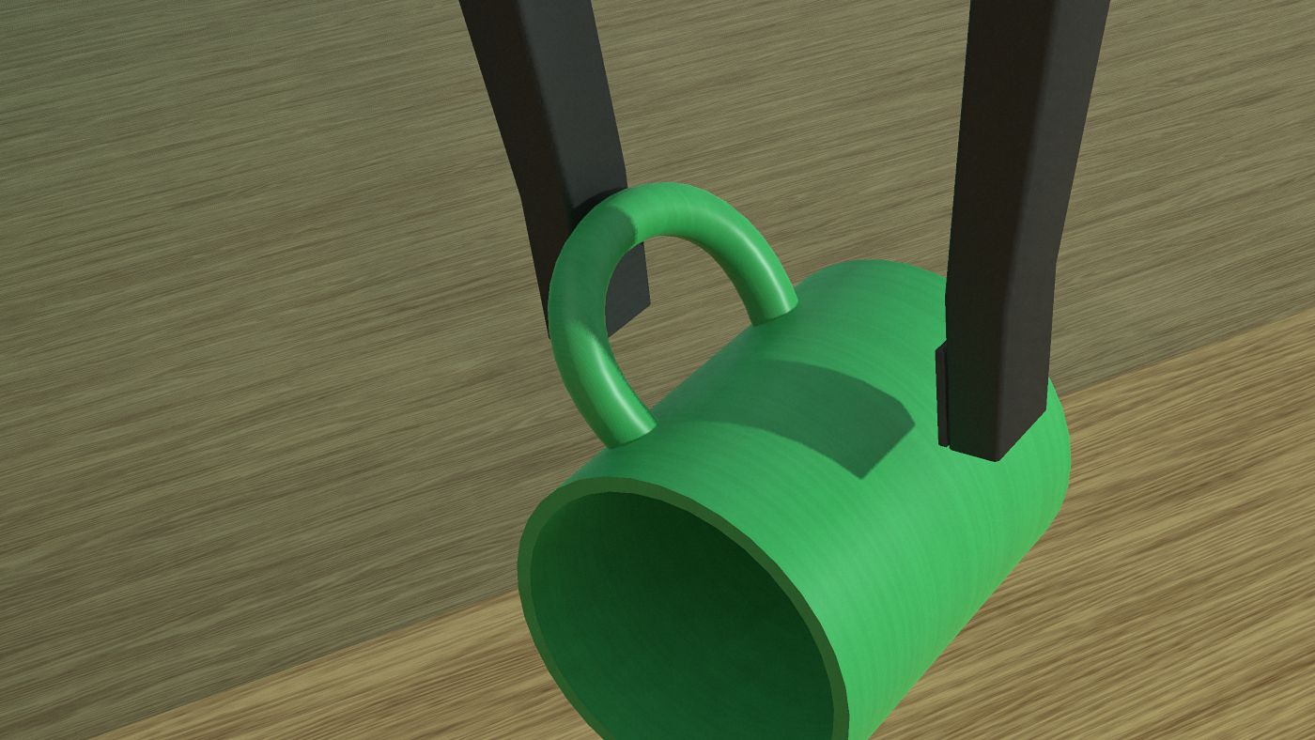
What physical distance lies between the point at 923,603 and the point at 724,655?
59 mm

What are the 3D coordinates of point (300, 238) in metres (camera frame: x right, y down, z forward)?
(-0.462, -0.170, 2.745)

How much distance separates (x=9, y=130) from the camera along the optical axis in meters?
3.177

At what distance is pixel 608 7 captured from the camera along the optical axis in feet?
11.638

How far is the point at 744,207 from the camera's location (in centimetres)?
275.3

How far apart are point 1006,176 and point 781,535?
0.231 ft

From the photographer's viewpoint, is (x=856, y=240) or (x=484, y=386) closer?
(x=484, y=386)

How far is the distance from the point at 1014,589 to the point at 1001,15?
540 mm

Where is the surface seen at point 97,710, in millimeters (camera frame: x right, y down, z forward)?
(-484, 294, 1838)

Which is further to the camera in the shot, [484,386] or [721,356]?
[484,386]

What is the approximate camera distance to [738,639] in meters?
0.416

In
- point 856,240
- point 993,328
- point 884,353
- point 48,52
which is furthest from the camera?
point 48,52

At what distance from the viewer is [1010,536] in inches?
15.41

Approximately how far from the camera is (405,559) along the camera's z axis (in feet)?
6.660

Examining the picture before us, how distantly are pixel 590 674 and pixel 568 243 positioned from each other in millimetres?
83

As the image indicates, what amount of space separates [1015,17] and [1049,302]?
60 millimetres

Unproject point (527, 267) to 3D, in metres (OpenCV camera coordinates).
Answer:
(-0.161, -0.127, 2.622)

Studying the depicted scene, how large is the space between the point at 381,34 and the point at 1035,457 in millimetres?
3189

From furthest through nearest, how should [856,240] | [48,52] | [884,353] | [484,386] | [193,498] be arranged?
[48,52]
[856,240]
[484,386]
[193,498]
[884,353]

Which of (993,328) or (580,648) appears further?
(580,648)

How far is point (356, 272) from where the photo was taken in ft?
8.650

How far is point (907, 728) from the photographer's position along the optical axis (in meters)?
0.748

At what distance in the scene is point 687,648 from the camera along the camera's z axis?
16.17 inches
